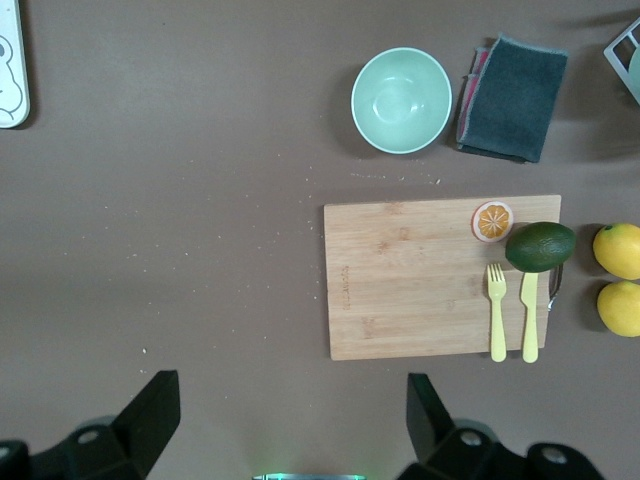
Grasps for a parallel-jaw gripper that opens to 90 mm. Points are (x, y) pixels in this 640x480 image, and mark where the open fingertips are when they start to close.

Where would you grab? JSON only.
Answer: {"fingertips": [[534, 275], [539, 214]]}

